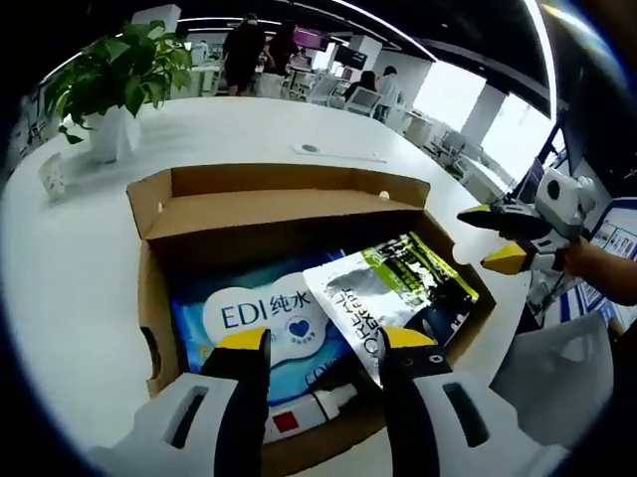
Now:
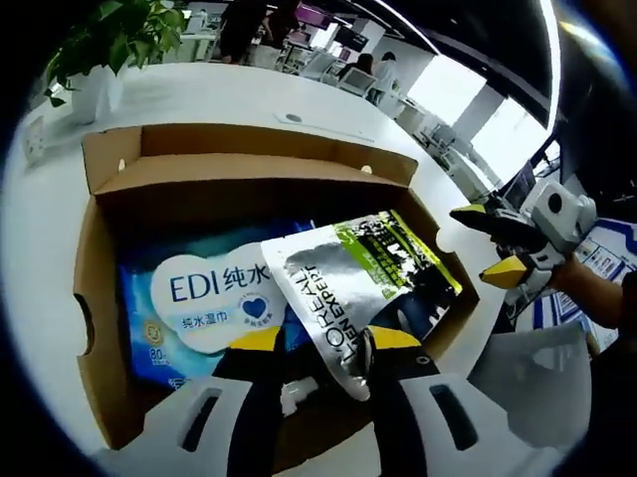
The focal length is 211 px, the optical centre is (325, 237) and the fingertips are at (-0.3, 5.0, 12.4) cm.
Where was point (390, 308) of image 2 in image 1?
[416, 319]
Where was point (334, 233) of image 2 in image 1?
[363, 258]
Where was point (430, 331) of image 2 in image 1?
[452, 336]
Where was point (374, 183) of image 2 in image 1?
[393, 210]
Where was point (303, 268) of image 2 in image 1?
[340, 291]
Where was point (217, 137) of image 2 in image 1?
[242, 176]
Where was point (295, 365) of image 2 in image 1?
[336, 373]
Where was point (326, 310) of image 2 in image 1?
[362, 324]
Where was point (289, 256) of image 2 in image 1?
[329, 282]
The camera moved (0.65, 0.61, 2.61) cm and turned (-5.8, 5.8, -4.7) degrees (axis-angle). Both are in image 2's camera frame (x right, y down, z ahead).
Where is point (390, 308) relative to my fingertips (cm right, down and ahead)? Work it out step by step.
Same point in image 1: (416, 319)
Lens distortion: too large to triangulate
Depth by eye ≈ 14.1 cm
Right of the camera ≈ 4.7 cm
Down from the camera ≈ 5.2 cm
From the fingertips = (right, down, depth) − fingertips = (4.7, 5.2, 14.1) − (-0.3, 5.0, 12.4) = (5.0, 0.2, 1.7) cm
Would closing now pinch that exact spot? no
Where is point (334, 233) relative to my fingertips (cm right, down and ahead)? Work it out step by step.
Same point in image 1: (363, 258)
Lens distortion: small
Without the rotation = (363, 258) rotated by (5.8, -5.8, 4.7) degrees = (340, 239)
Shift in x = 340 − 334 = 6 px, too small to triangulate
Depth by eye ≈ 17.0 cm
Right of the camera = (x − centre x) × depth / focal length = (334 − 325) × 17.0 / 211 = 0.7 cm
Down from the camera = (y − centre y) × depth / focal length = (233 − 237) × 17.0 / 211 = -0.3 cm
From the fingertips = (right, down, depth) − fingertips = (0.7, -0.3, 17.0) − (-0.3, 5.0, 12.4) = (1.0, -5.3, 4.6) cm
Would closing now pinch that exact spot? no
